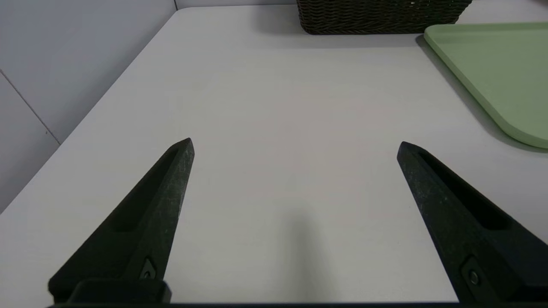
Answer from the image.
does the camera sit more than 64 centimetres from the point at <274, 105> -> no
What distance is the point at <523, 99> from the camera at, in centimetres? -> Close to 28.6 centimetres.
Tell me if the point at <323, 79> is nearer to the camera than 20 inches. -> yes
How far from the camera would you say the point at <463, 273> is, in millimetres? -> Estimated at 80 millimetres.
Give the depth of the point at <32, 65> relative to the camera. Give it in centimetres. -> I'd estimate 26.0 centimetres.
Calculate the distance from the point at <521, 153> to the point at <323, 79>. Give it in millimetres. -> 204 millimetres
